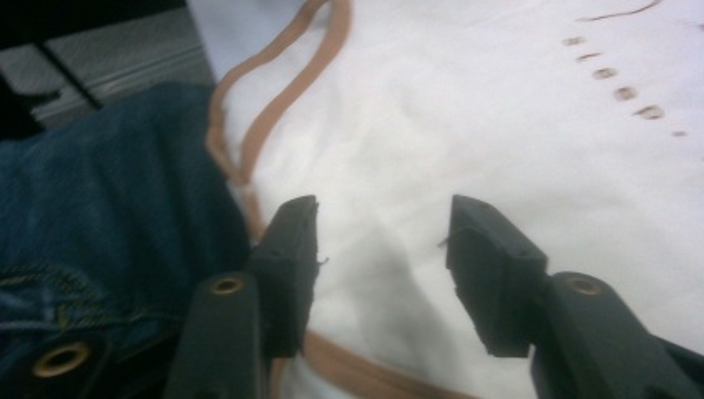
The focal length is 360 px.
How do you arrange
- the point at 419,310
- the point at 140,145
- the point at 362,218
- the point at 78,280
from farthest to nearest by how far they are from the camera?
1. the point at 140,145
2. the point at 78,280
3. the point at 362,218
4. the point at 419,310

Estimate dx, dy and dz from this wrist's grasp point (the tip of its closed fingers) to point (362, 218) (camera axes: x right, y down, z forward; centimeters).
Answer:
(-0.4, 0.1, 3.5)

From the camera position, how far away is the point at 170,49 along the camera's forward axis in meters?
1.226

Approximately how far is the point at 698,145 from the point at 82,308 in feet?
0.959

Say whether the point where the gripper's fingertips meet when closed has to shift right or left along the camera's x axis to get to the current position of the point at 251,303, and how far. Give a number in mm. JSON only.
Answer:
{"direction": "left", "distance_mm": 26}

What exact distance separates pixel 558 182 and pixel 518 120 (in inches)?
1.41

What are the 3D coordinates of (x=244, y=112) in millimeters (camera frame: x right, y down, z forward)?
(-54, -44, 182)

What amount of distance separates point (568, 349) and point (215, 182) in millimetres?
238

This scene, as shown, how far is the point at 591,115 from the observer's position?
0.168 m

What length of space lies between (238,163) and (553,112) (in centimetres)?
15.0

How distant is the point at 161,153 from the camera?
0.799ft

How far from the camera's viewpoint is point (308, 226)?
8.8 centimetres

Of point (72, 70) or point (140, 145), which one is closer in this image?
point (140, 145)

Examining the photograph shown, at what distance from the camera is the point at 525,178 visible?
15.2 centimetres

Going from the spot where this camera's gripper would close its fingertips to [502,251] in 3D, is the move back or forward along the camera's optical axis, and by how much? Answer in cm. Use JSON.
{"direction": "back", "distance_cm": 4.1}

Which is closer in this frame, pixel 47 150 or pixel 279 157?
pixel 279 157

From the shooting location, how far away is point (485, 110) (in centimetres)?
17.3

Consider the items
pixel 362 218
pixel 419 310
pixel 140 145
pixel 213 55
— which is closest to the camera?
pixel 419 310

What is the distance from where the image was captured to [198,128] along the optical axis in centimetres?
25.9

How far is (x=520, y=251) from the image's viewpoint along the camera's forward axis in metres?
0.071

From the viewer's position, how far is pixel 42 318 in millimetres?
159

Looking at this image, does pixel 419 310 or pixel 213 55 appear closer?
pixel 419 310

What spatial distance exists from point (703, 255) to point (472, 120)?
0.329 feet

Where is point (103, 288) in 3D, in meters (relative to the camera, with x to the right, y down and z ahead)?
(-0.129, 0.046, 0.187)

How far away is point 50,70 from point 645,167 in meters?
1.531

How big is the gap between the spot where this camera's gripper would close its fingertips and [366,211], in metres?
0.036

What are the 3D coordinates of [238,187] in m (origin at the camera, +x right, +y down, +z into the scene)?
(-0.050, -0.006, 0.160)
